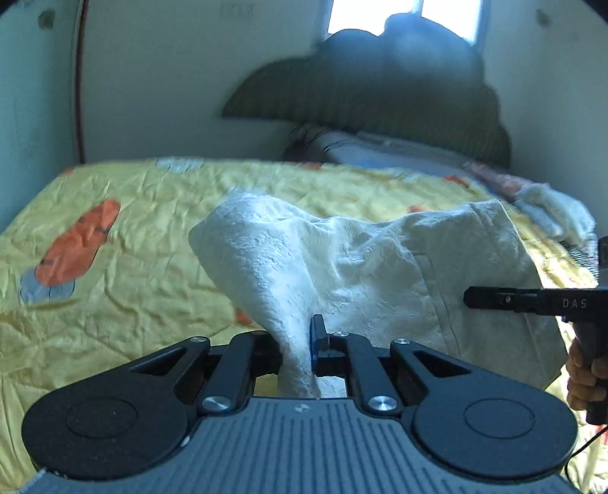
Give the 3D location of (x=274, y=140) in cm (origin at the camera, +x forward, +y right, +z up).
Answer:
(130.0, -12.8, 55.1)

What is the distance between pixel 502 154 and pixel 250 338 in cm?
235.7

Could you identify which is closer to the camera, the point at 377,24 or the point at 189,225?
the point at 189,225

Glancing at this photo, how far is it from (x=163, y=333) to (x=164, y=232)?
169mm

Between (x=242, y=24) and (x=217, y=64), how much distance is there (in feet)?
0.737

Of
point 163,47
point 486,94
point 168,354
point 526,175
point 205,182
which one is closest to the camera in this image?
point 168,354

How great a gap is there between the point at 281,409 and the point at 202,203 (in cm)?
42.0

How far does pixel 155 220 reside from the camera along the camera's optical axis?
37.4 centimetres

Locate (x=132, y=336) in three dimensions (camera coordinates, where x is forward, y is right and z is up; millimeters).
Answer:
(221, -156, -76)

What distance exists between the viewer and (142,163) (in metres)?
0.534

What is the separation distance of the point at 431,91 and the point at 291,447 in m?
1.741

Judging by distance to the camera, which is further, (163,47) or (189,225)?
(163,47)

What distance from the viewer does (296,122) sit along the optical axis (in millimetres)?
1263

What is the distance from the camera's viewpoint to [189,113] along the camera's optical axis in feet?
3.700

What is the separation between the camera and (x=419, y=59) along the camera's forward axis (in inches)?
45.75

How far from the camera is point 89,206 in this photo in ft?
1.196

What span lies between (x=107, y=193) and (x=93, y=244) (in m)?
0.154

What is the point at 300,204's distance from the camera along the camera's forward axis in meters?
0.483

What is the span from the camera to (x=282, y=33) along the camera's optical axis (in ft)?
3.289

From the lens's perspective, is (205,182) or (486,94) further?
(486,94)

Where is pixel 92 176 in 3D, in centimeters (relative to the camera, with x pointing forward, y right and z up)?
(44.8, -42.5, 15.9)

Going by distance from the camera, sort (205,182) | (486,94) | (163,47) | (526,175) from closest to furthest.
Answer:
(205,182)
(163,47)
(486,94)
(526,175)

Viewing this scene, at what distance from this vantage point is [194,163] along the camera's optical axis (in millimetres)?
565
